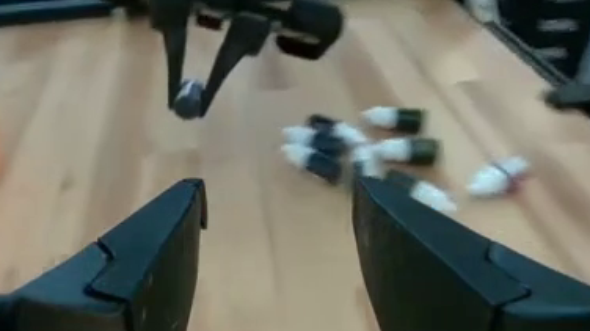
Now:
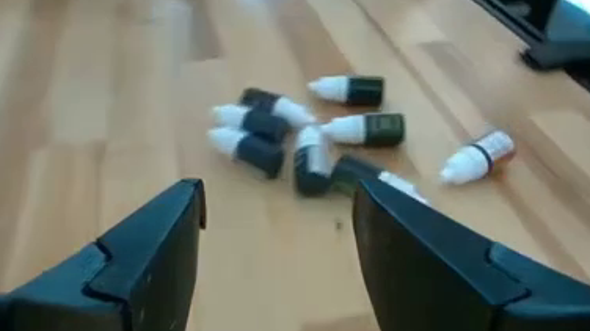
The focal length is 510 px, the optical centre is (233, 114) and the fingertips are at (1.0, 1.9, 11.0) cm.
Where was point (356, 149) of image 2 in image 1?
[401, 165]
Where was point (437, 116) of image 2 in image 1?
[468, 142]
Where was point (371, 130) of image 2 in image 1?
[414, 151]
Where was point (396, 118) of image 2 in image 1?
[434, 142]
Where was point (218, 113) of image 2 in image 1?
[288, 133]
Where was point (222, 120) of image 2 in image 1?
[291, 138]
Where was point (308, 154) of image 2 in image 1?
[361, 167]
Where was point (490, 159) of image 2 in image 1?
[510, 178]
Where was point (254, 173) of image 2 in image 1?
[318, 181]
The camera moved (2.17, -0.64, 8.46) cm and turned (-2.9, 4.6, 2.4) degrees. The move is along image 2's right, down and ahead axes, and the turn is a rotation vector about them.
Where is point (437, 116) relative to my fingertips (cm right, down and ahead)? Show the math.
In image 1: (468, 142)
Lens distortion: small, but the point shifts too little to triangulate reliably
Depth by eye ≈ 32.4 cm
Right of the camera = (x - centre x) * depth / focal length = (437 - 233) * 32.4 / 510 = 13.0 cm
Down from the camera = (y - centre y) * depth / focal length = (116 - 114) * 32.4 / 510 = 0.1 cm
Offset = (right, down, depth) - fingertips = (13.0, 0.1, 32.4) - (1.0, 1.9, 11.0) = (12.0, -1.8, 21.4) cm
Between the fingers? no
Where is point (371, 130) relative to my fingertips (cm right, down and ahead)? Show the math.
In image 1: (414, 151)
Lens distortion: small
Without the rotation = (414, 151) rotated by (2.9, -4.6, -2.4) degrees = (370, 118)
Disparity in y = 118 - 130 = -12 px
Pixels from centre = 118 - 114 = 4 px
Depth = (focal length * move down - pixels from centre * move ahead) / disparity = (510 * (-0.64) - 4 * 8.46) / (-12) = (-326.4 - 33.84) / (-12) = -360.24 / (-12) = 30.0 cm
Right of the camera = (x - centre x) * depth / focal length = (371 - 233) * 30.0 / 510 = 8.1 cm
Down from the camera = (y - centre y) * depth / focal length = (130 - 114) * 30.0 / 510 = 0.9 cm
Offset = (right, down, depth) - fingertips = (8.1, 0.9, 30.0) - (1.0, 1.9, 11.0) = (7.1, -1.0, 19.0) cm
Between the fingers? no
